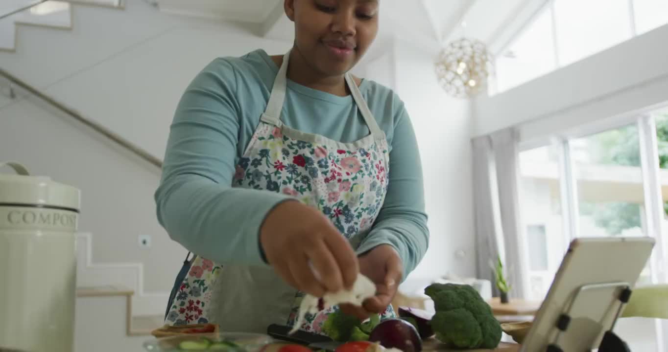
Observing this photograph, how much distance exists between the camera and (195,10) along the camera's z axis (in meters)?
5.82

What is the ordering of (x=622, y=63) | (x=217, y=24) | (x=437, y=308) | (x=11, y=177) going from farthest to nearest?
1. (x=217, y=24)
2. (x=622, y=63)
3. (x=437, y=308)
4. (x=11, y=177)

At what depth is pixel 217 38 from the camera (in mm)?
5941

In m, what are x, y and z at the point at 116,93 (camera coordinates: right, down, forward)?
(-1.99, -0.75, 5.46)

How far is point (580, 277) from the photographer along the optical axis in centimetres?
84

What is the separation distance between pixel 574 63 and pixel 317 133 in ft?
16.3

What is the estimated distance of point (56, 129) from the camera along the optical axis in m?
5.19

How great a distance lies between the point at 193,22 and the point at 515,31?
3430 mm

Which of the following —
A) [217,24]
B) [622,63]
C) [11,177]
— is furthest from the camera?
[217,24]

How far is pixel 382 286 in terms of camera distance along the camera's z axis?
36.5 inches

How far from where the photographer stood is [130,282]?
4.98 meters

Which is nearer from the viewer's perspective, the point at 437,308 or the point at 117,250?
the point at 437,308

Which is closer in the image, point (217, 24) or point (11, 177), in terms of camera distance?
point (11, 177)

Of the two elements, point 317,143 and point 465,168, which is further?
point 465,168

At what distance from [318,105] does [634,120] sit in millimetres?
4688

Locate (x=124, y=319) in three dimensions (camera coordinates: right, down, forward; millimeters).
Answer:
(-1243, 850, 3549)

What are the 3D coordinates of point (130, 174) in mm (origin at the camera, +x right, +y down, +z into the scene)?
(-1813, -15, 5328)

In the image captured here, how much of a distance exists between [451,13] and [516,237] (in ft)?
8.21

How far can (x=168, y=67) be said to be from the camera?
5.66m

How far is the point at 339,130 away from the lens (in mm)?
1222

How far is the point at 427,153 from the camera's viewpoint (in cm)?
668

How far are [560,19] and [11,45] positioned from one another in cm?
512

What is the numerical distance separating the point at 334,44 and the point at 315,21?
0.06 meters
